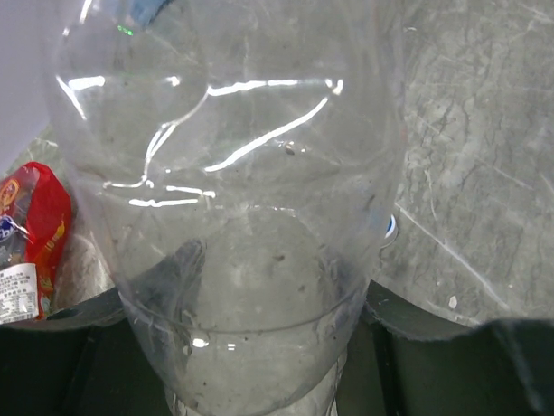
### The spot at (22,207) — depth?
Around 0.338 meters

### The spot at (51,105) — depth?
Around 0.520 meters

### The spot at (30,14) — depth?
Around 0.467 meters

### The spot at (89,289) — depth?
Around 0.346 meters

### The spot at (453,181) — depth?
Around 0.282 meters

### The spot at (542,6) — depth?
Around 0.336 meters

